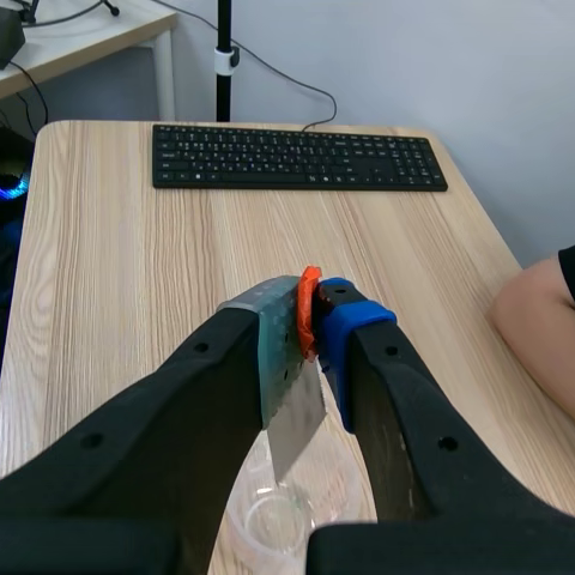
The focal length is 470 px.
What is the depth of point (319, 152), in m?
0.671
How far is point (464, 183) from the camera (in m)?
0.726
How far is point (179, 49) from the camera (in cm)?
92.5
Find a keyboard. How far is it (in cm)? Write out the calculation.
Position in the image: (193, 156)
Endpoints: (152, 156), (436, 162)
Size in the image = √((436 − 152)² + (162 − 156)²) = 284 px
Real size ≈ 40.3 cm
Distance from the camera = focal length × real size ÷ size in the image = 470 × 40.3 ÷ 284 = 66.7 cm
